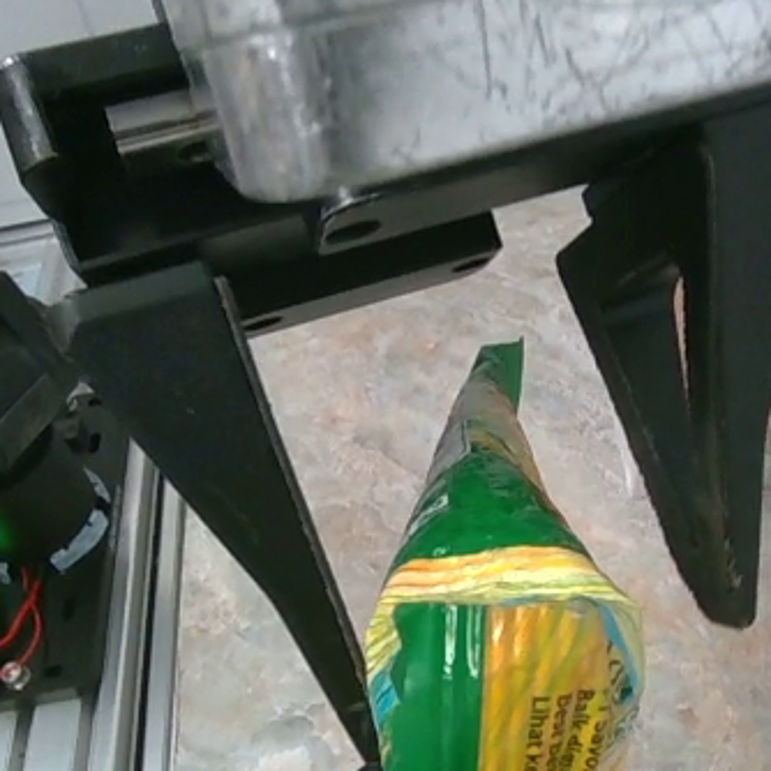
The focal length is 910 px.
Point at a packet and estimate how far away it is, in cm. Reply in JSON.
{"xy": [495, 665], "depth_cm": 6.9}
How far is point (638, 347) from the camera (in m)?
0.169
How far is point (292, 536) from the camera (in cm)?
12.0
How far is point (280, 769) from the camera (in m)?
0.377
